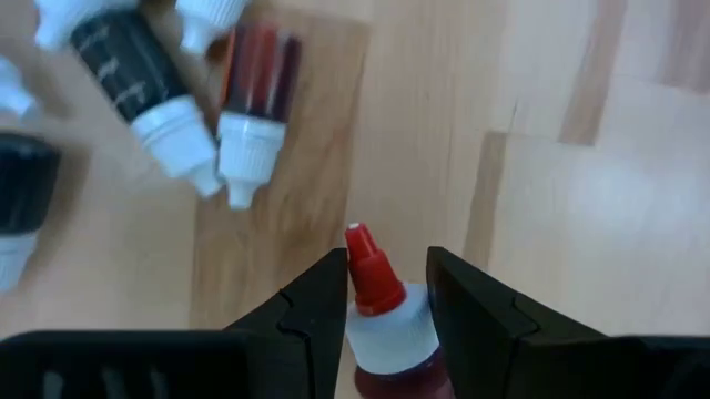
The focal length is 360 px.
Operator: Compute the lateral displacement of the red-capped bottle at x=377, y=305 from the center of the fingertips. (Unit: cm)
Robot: left: 0.4 cm
